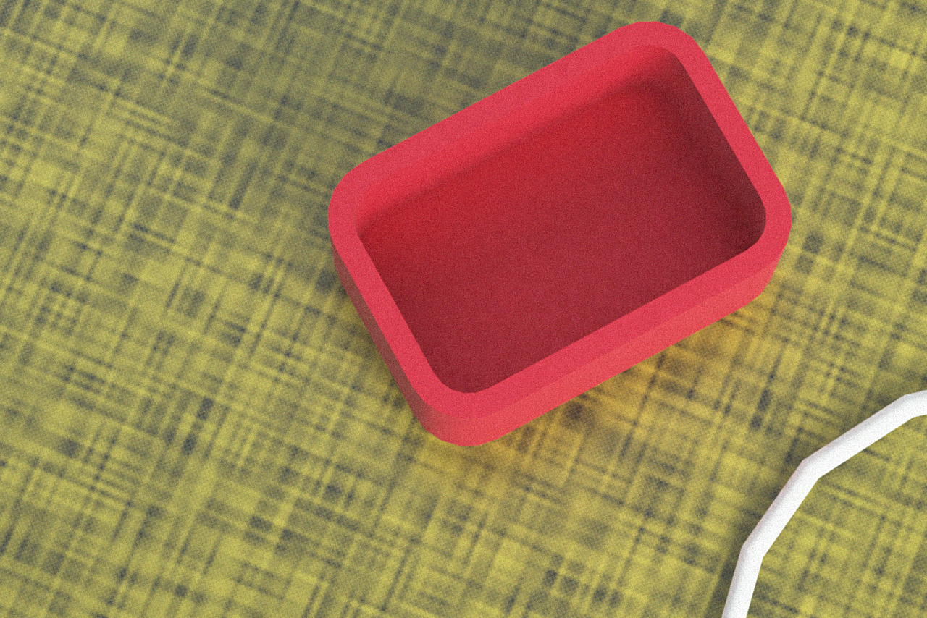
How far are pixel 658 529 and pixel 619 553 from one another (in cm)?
1.1

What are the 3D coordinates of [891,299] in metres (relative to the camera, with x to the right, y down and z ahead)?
(0.104, -0.002, 0.753)

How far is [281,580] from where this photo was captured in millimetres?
738

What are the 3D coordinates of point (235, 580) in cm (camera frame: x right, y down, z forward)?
(-5.4, 6.4, 73.8)

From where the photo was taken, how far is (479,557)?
2.425 feet

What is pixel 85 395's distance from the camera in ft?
2.45

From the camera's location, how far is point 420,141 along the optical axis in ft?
2.38

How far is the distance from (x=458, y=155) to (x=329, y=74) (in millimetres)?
47

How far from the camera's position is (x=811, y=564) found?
739 mm

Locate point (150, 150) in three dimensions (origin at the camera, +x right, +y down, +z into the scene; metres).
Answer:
(-0.077, -0.039, 0.761)

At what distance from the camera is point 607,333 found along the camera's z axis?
0.71 metres

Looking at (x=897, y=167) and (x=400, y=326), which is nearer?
(x=400, y=326)

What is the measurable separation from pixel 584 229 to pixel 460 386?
0.161 ft

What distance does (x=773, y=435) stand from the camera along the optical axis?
74.6 cm

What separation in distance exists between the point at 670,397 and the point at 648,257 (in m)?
0.03

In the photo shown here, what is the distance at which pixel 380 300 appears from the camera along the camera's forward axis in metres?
0.72

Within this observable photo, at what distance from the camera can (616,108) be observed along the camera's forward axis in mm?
760

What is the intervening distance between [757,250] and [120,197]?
0.16 metres

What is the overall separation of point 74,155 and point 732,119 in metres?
0.16
